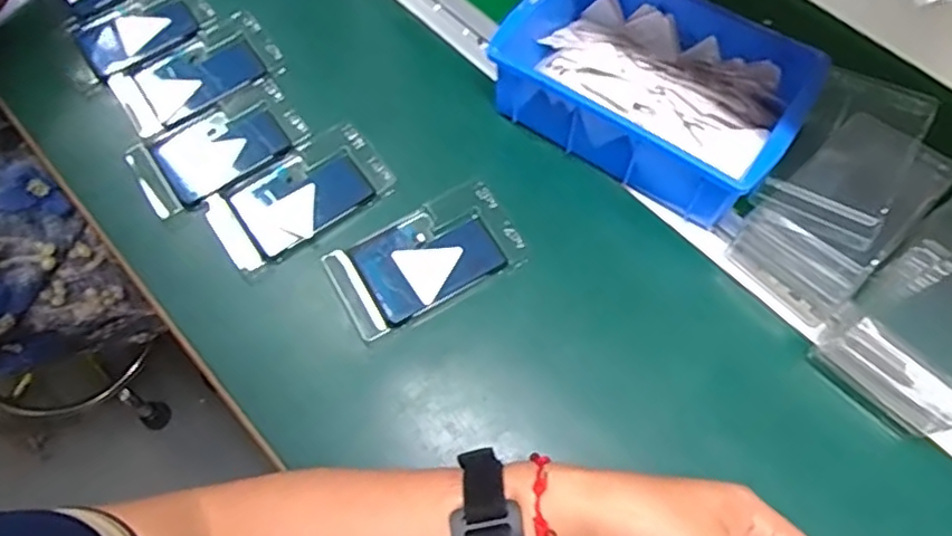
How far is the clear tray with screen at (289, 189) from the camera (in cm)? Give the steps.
Edges: (220, 242), (375, 153)
True size ≈ 13.0 cm
Size in the image = √((375 - 220)² + (242 - 153)²) = 179 px
Focal length ≈ 670 px
Depth = focal length × true size / size in the image = 670 × 13.0 / 179 = 48.7 cm
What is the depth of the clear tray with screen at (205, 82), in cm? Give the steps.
Edges: (124, 110), (266, 37)
True size ≈ 12.6 cm
Size in the image = √((266 - 124)² + (110 - 37)²) = 160 px
Depth = focal length × true size / size in the image = 670 × 12.6 / 160 = 52.8 cm
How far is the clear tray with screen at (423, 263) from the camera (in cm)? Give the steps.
Edges: (342, 304), (509, 219)
True size ≈ 12.8 cm
Size in the image = √((509 - 342)² + (304 - 219)²) = 187 px
Depth = focal length × true size / size in the image = 670 × 12.8 / 187 = 45.9 cm
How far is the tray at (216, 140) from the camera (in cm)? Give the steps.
Edges: (143, 191), (294, 110)
True size ≈ 12.8 cm
Size in the image = √((294 - 143)² + (191 - 110)²) = 171 px
Depth = focal length × true size / size in the image = 670 × 12.8 / 171 = 50.2 cm
